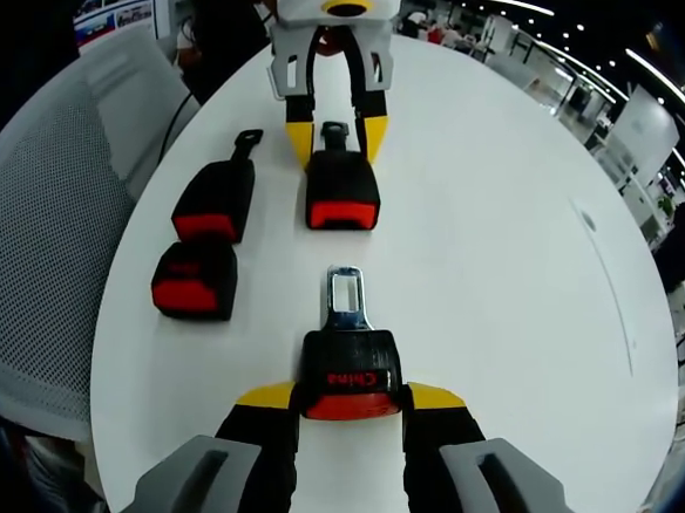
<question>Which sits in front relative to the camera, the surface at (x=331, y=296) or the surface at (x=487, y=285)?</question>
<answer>surface at (x=331, y=296)</answer>
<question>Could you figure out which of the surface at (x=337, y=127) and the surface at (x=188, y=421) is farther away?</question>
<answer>surface at (x=337, y=127)</answer>
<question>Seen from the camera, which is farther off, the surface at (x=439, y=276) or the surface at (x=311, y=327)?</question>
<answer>surface at (x=439, y=276)</answer>
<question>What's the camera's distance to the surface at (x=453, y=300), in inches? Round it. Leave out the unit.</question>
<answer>7</answer>
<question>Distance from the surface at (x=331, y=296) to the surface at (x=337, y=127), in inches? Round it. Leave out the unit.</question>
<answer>8</answer>
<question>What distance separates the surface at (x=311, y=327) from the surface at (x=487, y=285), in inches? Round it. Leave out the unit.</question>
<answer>6</answer>
